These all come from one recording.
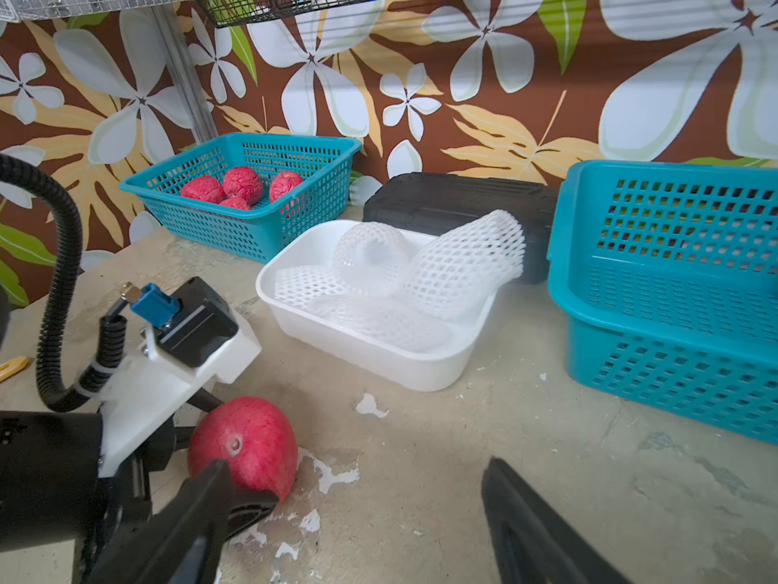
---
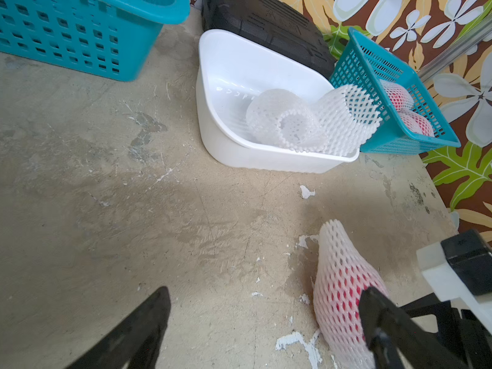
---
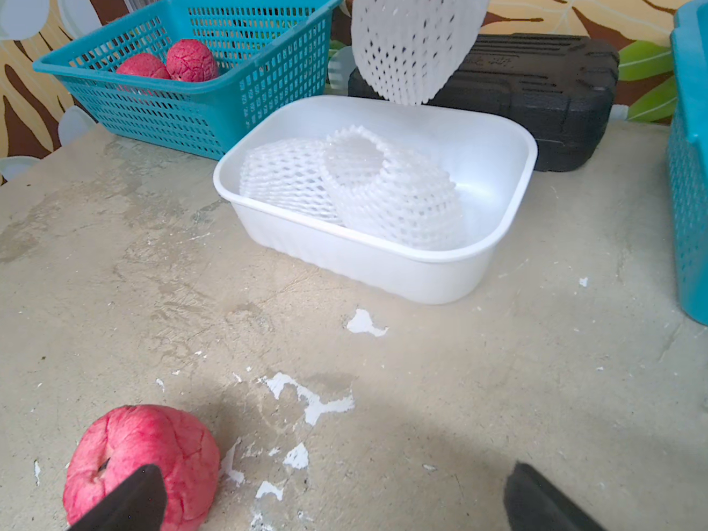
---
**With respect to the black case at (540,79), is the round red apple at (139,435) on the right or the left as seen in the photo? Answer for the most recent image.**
left

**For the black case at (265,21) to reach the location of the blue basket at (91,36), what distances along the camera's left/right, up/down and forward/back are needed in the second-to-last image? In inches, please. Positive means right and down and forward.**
[-5.7, +4.8, -6.0]

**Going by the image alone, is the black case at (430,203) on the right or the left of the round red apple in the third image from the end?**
right

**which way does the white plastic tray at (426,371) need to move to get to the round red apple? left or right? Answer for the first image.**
left

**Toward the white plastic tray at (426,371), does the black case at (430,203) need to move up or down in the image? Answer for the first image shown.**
down

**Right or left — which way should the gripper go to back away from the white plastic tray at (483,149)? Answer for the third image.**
left

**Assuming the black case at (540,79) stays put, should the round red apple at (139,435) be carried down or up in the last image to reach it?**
up

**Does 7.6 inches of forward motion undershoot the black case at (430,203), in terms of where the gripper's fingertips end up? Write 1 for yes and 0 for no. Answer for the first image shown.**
1

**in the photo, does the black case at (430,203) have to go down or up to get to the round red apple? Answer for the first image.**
down

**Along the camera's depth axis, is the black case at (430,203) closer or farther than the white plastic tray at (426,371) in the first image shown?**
farther

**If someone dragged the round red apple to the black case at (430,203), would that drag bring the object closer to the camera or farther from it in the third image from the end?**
farther

